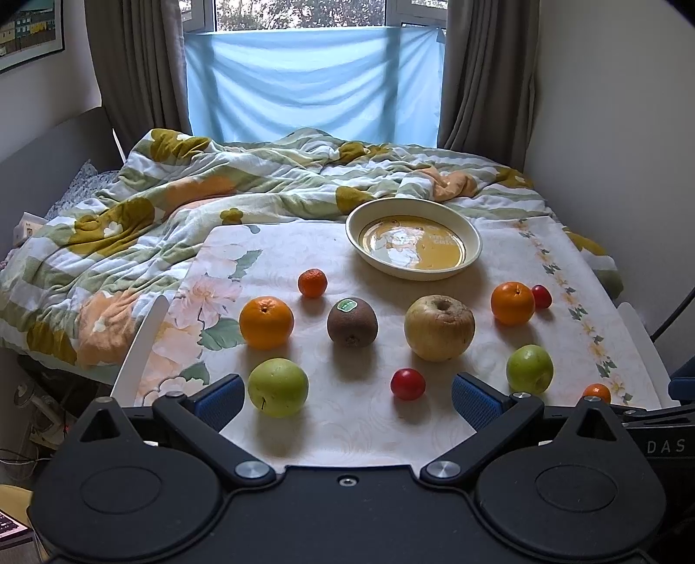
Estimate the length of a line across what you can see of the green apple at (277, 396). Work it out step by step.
Real span ≈ 5.3 cm
Endpoints: (277, 358), (277, 418)
Span in the image = 418 - 358 = 60 px
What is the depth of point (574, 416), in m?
0.07
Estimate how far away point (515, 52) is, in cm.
99.2
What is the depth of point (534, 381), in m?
0.27
